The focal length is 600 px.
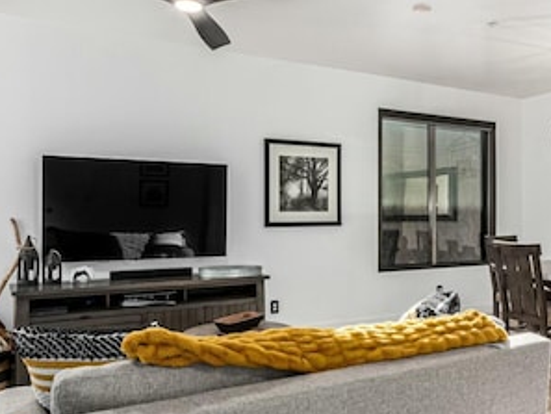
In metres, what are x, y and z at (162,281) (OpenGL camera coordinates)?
(-0.82, -0.56, -4.58)

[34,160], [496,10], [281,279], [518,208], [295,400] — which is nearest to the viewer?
[295,400]

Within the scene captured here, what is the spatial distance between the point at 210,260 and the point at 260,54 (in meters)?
1.85

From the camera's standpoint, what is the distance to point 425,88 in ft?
20.3

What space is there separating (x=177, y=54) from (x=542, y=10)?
9.42ft

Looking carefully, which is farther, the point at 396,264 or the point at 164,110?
the point at 396,264

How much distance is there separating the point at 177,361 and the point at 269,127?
376 cm

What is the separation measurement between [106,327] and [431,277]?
134 inches

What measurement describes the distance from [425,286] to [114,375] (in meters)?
4.84

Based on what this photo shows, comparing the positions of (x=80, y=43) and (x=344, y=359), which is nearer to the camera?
(x=344, y=359)

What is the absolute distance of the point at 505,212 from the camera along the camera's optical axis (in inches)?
262

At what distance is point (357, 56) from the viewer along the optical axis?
5.24 m

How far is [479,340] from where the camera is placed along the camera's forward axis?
226 cm

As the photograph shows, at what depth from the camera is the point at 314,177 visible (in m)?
5.63

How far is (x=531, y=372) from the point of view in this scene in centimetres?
232

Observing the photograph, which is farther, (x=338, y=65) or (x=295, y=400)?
(x=338, y=65)

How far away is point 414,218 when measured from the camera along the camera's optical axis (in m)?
6.24

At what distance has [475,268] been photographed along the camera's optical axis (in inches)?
255

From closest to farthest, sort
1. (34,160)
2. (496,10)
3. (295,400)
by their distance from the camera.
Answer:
(295,400)
(496,10)
(34,160)

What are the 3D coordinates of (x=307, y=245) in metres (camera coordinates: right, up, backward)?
(0.32, -0.37, -5.60)

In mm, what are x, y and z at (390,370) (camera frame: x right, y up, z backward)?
(404, -568, -2025)

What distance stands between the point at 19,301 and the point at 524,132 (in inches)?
216

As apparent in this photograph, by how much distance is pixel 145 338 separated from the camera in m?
1.88
